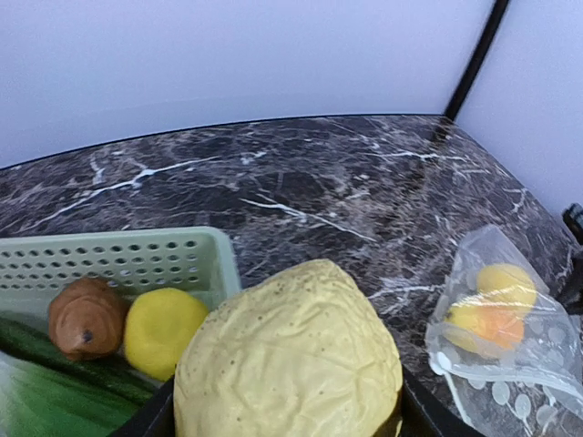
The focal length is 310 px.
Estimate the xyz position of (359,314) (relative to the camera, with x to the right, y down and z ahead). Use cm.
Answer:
(2.0, 2.5, 7.8)

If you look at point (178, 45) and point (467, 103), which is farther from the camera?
point (467, 103)

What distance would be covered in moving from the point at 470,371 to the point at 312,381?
0.292 meters

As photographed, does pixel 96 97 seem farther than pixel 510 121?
No

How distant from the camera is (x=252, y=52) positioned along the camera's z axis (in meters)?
0.441

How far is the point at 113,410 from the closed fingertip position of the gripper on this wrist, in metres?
0.140

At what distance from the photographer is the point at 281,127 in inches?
20.07

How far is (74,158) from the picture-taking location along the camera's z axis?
0.370 metres

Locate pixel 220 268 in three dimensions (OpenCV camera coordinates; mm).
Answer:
(-43, 33, 211)

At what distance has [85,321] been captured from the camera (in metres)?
0.172

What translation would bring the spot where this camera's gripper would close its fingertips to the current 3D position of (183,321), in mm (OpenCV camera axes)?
(-72, 18, 111)

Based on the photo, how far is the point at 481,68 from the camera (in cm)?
67.4

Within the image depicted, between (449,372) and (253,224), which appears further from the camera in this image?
(253,224)

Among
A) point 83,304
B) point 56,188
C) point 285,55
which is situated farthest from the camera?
point 285,55

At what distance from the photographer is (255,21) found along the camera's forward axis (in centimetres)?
40.3

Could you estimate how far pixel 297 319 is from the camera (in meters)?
0.072

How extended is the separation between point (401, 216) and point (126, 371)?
37.5 cm

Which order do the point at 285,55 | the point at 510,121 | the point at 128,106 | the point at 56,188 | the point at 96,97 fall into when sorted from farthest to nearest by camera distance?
the point at 510,121
the point at 285,55
the point at 128,106
the point at 96,97
the point at 56,188

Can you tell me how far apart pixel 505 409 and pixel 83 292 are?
417mm

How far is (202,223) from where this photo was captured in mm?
339

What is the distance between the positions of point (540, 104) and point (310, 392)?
0.859 metres

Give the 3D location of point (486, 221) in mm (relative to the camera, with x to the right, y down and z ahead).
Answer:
(343, 4, 451)

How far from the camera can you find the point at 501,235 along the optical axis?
431 mm

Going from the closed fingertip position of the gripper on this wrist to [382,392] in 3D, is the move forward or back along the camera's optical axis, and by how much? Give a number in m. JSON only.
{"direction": "back", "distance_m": 0.025}

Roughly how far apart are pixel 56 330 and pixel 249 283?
181 millimetres

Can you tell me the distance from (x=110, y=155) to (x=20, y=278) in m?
0.231

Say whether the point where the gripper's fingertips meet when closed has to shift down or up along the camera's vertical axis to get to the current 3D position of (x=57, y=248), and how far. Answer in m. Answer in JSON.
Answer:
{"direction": "up", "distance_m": 0.032}
